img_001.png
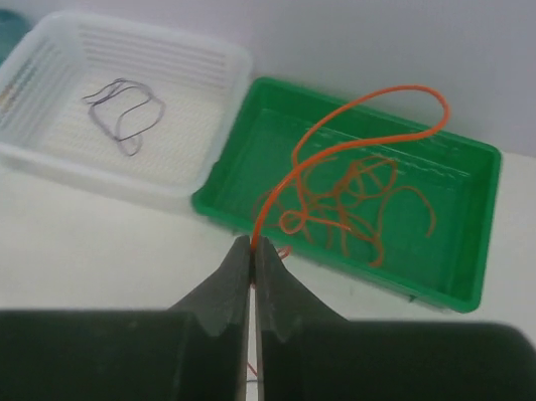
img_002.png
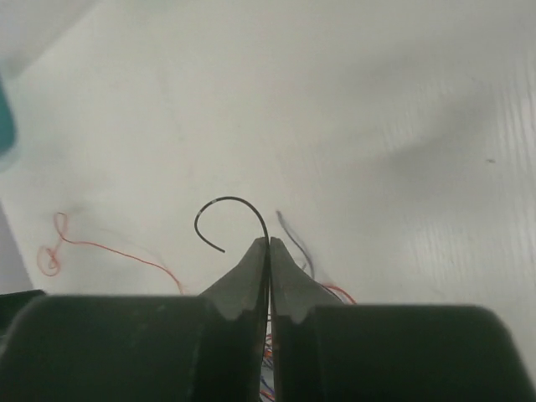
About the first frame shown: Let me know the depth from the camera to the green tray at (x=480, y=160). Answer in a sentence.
In camera coordinates, the green tray at (x=480, y=160) has a depth of 570 millimetres.
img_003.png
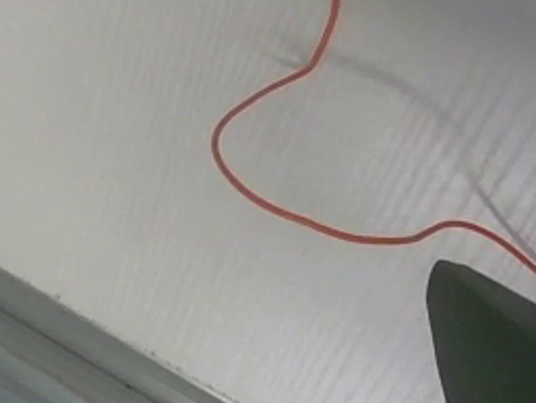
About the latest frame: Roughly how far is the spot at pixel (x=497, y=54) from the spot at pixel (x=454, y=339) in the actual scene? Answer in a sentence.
distance from the spot at pixel (x=497, y=54) to the spot at pixel (x=454, y=339) is roughly 113 millimetres
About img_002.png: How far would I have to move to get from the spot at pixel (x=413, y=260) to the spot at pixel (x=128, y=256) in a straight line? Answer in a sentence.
The straight-line distance between the spot at pixel (x=413, y=260) and the spot at pixel (x=128, y=256) is 404 millimetres.
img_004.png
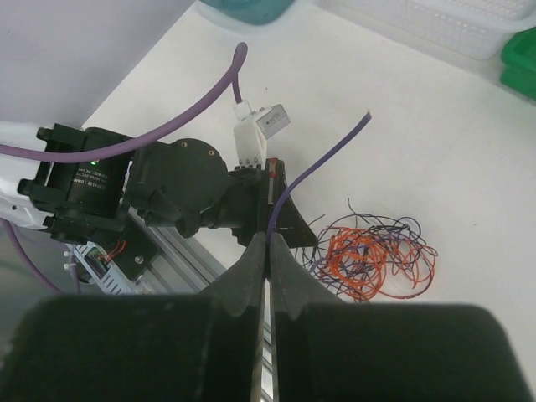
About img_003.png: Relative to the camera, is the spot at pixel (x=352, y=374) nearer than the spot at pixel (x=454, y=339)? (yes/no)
no
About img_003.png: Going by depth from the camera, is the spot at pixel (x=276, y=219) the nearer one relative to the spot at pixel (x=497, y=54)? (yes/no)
no
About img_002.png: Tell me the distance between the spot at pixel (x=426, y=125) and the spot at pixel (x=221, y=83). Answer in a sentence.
The actual distance between the spot at pixel (x=426, y=125) and the spot at pixel (x=221, y=83) is close to 194 millimetres.
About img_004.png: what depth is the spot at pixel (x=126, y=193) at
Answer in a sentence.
The spot at pixel (x=126, y=193) appears at a camera distance of 271 millimetres.
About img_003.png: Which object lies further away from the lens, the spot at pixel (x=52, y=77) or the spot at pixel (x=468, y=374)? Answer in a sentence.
When the spot at pixel (x=52, y=77) and the spot at pixel (x=468, y=374) are compared by camera distance, the farther is the spot at pixel (x=52, y=77).
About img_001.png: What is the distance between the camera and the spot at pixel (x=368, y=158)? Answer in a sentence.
The spot at pixel (x=368, y=158) lies at roughly 619 millimetres from the camera.
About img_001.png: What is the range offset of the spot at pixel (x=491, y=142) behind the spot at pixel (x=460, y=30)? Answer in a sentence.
Along the optical axis, the spot at pixel (x=491, y=142) lies beyond the spot at pixel (x=460, y=30) by 145 millimetres.
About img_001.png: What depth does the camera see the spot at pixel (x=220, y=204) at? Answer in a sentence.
The distance from the camera to the spot at pixel (x=220, y=204) is 575 millimetres.
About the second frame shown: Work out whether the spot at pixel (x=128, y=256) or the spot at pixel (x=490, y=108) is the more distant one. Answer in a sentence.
Depth comparison of the spot at pixel (x=128, y=256) and the spot at pixel (x=490, y=108): the farther is the spot at pixel (x=128, y=256).
